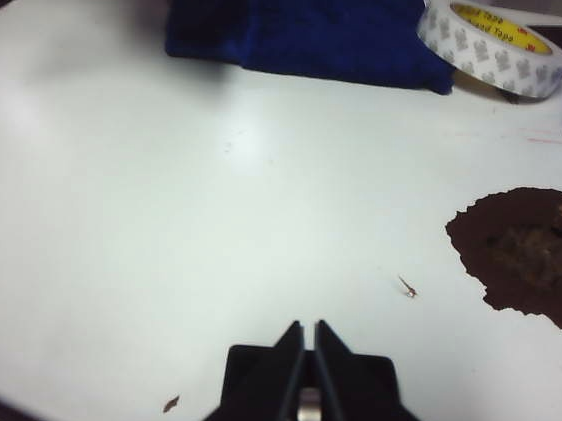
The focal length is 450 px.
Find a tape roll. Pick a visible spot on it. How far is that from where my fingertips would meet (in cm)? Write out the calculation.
Where the fingertips would meet: at (258, 392), depth ≈ 9.6 cm
Tape roll: at (467, 33), depth ≈ 30.7 cm
Ahead = object depth − fingertip depth = 30.7 − 9.6 = 21.1 cm
Right of the fingertips ≈ 12.1 cm
Down from the fingertips ≈ -15.9 cm
Straight-line distance = √(ahead² + right² + down²) = √(21.1² + 12.1² + (-15.9)²) = 29.1 cm
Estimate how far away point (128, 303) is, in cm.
16.5
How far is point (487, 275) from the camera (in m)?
0.203
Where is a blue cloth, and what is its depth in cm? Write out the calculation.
Pixel: (287, 25)
Edge pixels: (171, 9), (419, 40)
Size in the image = √((419 − 171)² + (40 − 9)²) = 250 px
True size ≈ 19.2 cm
Depth = focal length × true size ÷ size in the image = 450 × 19.2 ÷ 250 = 34.6 cm
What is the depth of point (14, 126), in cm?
23.5
